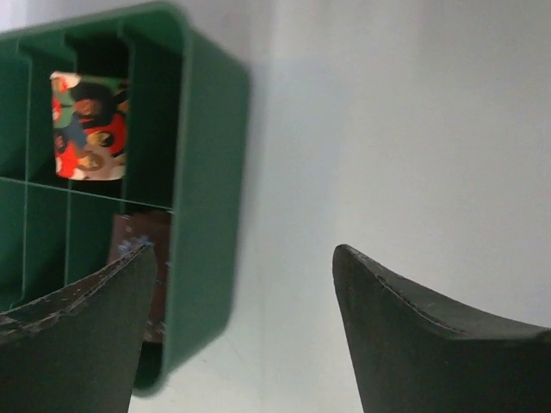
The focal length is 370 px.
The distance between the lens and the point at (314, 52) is 25.1 cm.
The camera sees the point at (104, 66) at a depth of 27.2 cm.
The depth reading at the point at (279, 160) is 26.6 cm.
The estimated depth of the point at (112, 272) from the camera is 10.8 cm.
